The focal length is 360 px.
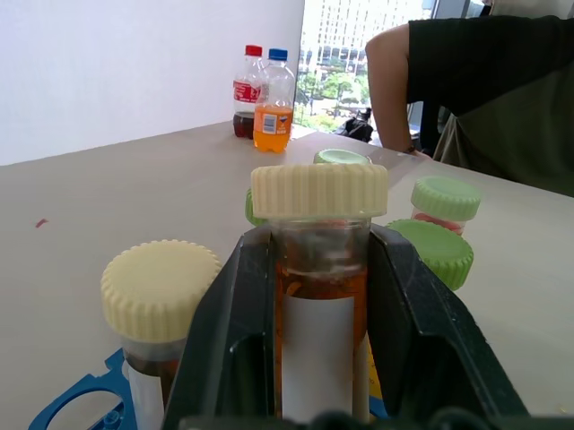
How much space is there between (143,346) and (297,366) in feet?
0.16

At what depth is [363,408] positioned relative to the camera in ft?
0.30

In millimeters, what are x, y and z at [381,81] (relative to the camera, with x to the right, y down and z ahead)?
(212, -308, 792)

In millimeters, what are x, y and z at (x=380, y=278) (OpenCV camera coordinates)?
(20, 13, 77)

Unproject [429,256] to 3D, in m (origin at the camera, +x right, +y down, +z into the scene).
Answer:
(0.054, 0.015, 0.135)

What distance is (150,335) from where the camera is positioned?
3.98 inches

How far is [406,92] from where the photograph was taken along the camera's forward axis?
80.3 centimetres

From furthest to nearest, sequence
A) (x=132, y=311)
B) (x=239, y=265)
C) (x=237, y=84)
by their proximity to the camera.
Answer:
(x=237, y=84) > (x=132, y=311) > (x=239, y=265)

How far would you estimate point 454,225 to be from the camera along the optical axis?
8.01 inches

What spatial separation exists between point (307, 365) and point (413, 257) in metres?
0.04

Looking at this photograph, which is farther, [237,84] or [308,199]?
[237,84]

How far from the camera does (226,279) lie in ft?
0.23

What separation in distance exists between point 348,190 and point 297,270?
2.2 cm

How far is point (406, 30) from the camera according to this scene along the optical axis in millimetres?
759

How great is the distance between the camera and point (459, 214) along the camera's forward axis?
0.20 metres

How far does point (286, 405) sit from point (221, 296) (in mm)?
41

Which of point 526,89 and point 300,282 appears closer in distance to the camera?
point 300,282

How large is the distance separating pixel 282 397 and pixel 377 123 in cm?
84.0

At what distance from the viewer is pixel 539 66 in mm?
767

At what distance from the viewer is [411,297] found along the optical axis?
6.4 cm

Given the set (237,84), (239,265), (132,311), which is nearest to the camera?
(239,265)

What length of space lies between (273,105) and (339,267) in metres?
0.56

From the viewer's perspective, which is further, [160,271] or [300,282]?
[160,271]
